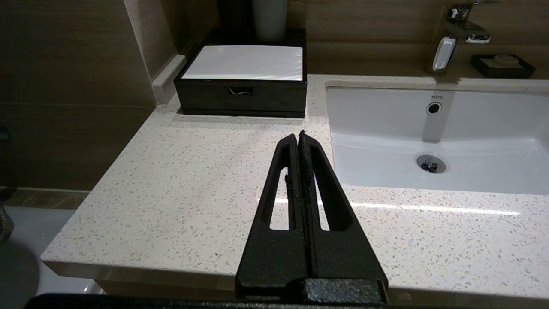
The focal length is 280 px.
**Question:** Depth to the spot at (61, 274), please. I need it in centimeters. Number only.
**Answer:** 30.5

**Question:** Give me the depth of the spot at (27, 191). I need it in centimeters. Number only.
**Answer:** 73.4

**Question:** In this picture, how far from the camera is the spot at (122, 42)? I need it in centimeters. Number only.
**Answer:** 44.0

**Question:** I'm trying to tell which is farther from the camera, the spot at (221, 220) or the spot at (387, 179).
**Answer:** spot at (387, 179)

